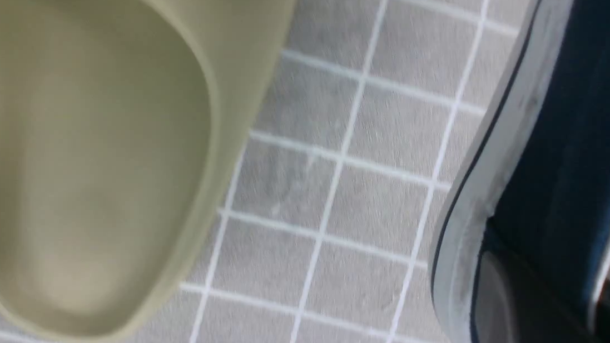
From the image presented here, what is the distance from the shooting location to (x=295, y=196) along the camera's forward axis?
24.9 cm

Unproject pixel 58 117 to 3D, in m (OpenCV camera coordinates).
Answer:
(-0.100, -0.022, 0.210)

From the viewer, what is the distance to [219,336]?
256 millimetres

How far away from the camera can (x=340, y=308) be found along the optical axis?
26.0cm

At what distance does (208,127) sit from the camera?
0.206m

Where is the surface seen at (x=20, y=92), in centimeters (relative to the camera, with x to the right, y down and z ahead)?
(-10.9, -3.1, 19.9)

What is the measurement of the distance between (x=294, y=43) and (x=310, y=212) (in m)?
0.082

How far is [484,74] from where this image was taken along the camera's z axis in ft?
0.810

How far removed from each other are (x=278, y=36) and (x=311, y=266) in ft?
0.372

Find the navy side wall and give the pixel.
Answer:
(584, 128)

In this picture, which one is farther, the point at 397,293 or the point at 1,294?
the point at 397,293

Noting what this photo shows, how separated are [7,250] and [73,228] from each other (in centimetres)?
2.6

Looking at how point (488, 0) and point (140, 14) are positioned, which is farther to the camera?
point (488, 0)

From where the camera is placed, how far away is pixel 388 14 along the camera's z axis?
23.8 centimetres

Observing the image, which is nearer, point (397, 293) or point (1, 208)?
point (1, 208)

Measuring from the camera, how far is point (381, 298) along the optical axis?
0.261 metres

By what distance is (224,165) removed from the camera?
8.45 inches

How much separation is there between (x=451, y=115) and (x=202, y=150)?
0.406 ft
